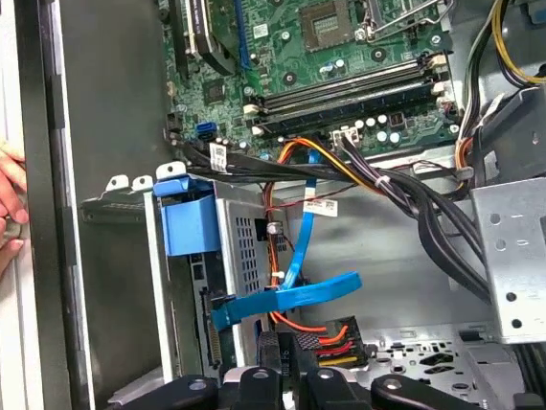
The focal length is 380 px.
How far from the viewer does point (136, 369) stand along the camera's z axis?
250 millimetres

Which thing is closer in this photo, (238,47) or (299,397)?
(299,397)

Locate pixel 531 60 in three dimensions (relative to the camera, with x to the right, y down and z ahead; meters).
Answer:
(0.195, -0.109, 0.289)

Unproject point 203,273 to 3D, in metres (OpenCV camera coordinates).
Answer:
(-0.036, 0.035, 0.195)

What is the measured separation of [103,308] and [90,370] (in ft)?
0.157

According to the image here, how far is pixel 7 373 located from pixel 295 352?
0.454 metres

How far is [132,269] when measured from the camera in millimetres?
274

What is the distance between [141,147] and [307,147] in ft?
0.439

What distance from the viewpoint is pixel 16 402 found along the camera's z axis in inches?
16.67

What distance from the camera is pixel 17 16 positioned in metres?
0.215

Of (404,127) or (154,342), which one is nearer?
(154,342)

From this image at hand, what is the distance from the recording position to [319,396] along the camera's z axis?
0.101 meters

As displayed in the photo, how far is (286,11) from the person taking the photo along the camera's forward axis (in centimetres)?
33.7

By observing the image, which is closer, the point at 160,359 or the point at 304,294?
the point at 304,294

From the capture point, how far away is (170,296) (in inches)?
7.88

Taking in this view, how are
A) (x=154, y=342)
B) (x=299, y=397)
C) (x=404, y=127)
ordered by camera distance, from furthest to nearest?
(x=404, y=127) → (x=154, y=342) → (x=299, y=397)

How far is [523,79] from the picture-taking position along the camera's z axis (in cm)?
25.6

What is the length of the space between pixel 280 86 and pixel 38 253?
0.230 meters

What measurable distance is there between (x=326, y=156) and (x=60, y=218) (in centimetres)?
17.1

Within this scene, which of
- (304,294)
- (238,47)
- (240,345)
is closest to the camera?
(304,294)

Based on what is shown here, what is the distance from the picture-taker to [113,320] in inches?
9.55

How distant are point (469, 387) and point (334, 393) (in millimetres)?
143

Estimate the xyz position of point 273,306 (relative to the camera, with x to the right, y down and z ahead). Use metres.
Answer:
(0.000, 0.040, 0.149)
